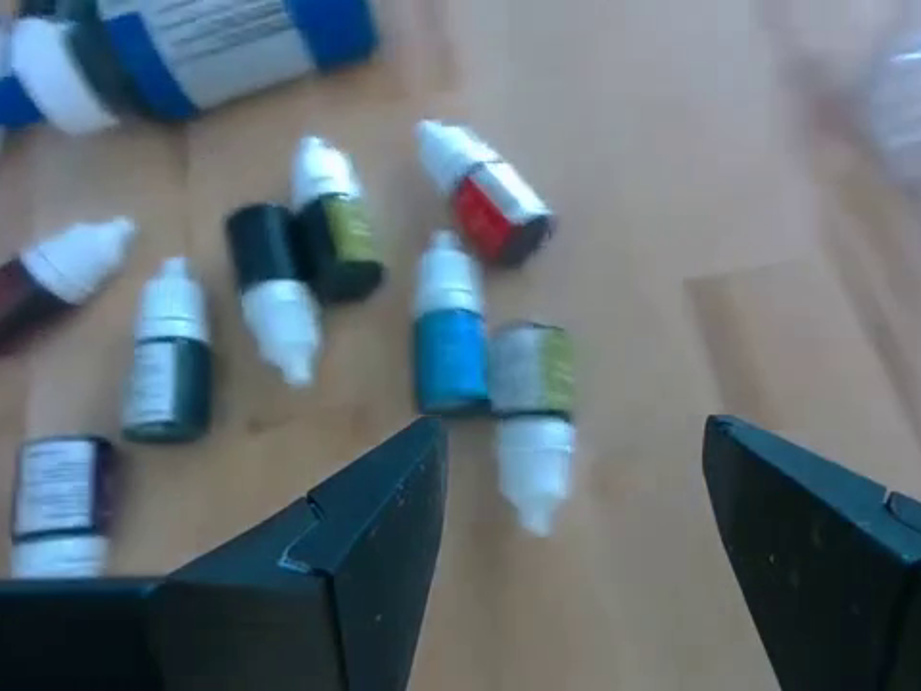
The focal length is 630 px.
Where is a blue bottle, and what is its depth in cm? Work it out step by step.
Pixel: (449, 323)
Opposite edges: (415, 323), (484, 321)
Apparent size = √((484 − 415)² + (323 − 321)²) = 69 px
True size ≈ 1.7 cm
Distance from the camera = focal length × true size / apparent size = 630 × 1.7 / 69 = 15.5 cm
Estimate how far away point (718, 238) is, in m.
0.18
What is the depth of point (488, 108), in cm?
19.2
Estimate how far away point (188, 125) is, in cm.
19.2
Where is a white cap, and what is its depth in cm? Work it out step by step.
Pixel: (75, 260)
Opposite edges: (40, 282), (133, 236)
Apparent size = √((133 − 40)² + (282 − 236)²) = 104 px
True size ≈ 2.6 cm
Distance from the camera = focal length × true size / apparent size = 630 × 2.6 / 104 = 15.8 cm
